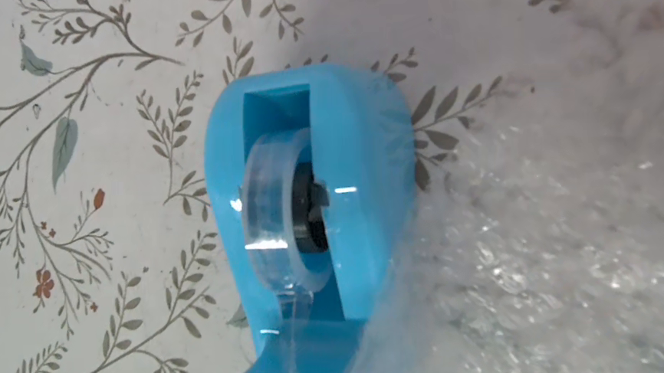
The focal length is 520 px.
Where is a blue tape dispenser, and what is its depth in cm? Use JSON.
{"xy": [307, 158], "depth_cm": 14.3}
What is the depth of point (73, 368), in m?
0.234
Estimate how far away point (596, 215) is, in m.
0.147
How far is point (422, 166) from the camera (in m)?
0.168
